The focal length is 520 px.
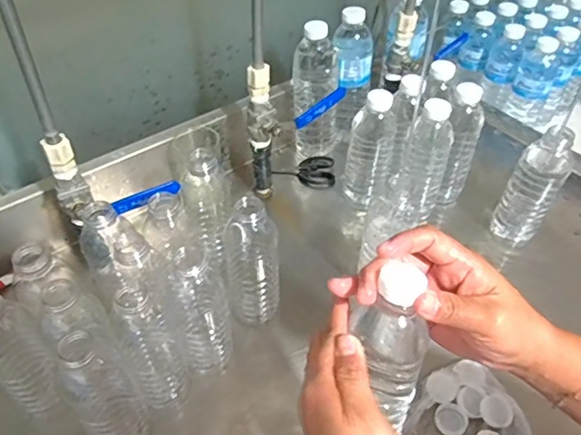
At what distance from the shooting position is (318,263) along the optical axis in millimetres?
666

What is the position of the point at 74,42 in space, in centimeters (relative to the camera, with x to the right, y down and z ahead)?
(-26.8, -21.8, 63.7)

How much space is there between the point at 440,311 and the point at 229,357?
299 millimetres

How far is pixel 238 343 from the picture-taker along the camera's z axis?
602 millimetres

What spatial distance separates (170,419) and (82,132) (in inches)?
15.70

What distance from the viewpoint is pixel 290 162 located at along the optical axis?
82.6cm

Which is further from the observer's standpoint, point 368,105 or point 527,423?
point 368,105

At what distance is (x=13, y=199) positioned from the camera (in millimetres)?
617

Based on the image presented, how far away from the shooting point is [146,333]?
0.524 m

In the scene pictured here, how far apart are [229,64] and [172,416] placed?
0.508 m

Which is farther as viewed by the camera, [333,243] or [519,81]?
[519,81]

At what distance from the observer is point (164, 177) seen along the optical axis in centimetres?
72.7

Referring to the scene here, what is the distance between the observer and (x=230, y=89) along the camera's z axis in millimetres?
821

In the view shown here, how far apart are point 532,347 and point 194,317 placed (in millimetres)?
335

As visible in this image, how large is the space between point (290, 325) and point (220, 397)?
11.6 cm

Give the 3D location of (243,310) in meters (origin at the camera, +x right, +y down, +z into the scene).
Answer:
(-0.056, 0.110, 0.614)

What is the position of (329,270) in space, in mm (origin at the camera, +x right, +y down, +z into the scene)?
(49, 67, 663)

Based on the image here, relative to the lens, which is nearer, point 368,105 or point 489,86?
point 368,105

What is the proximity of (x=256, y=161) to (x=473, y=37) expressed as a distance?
1.576 ft

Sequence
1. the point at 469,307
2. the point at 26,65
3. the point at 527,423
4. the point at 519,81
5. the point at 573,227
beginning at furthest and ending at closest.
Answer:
the point at 519,81 > the point at 573,227 > the point at 527,423 > the point at 26,65 > the point at 469,307

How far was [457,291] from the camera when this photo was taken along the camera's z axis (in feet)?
1.171

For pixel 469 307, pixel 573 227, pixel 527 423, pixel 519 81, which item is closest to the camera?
pixel 469 307

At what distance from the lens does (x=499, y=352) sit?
1.128 ft
